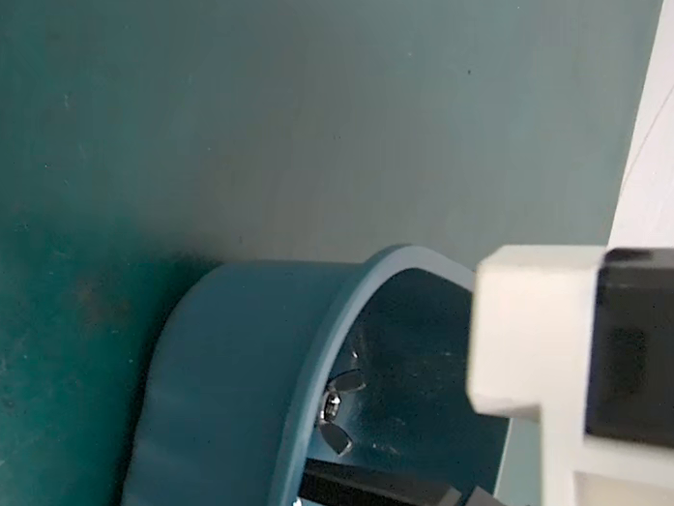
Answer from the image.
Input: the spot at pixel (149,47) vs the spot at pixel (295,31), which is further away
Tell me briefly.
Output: The spot at pixel (295,31) lies farther out.
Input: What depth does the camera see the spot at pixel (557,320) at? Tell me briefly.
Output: The spot at pixel (557,320) sits about 14.4 centimeters away.
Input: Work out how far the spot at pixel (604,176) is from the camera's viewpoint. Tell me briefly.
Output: Estimated at 67.2 centimeters.
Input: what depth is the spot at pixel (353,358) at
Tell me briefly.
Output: 29.5 centimeters from the camera.
